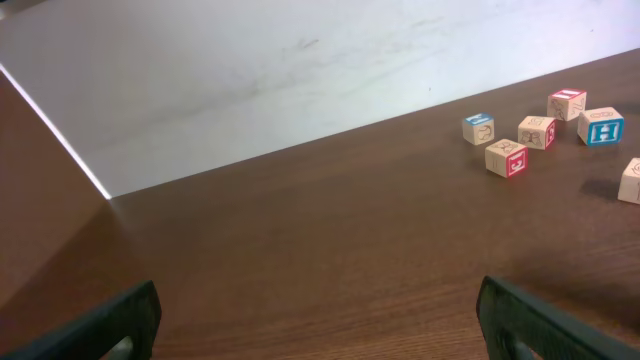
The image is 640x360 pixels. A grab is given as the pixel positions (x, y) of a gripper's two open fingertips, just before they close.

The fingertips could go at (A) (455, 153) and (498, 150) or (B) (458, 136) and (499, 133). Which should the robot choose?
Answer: B

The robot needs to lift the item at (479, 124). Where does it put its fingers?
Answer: [[460, 140], [498, 129]]

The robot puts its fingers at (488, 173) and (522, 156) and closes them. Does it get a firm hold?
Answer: Yes

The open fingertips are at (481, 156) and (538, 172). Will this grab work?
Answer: Yes

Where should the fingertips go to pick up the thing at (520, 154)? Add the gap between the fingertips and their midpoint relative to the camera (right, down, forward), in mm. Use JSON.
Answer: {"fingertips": [[470, 162], [545, 170]], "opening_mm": 81, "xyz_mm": [215, -18, 377]}

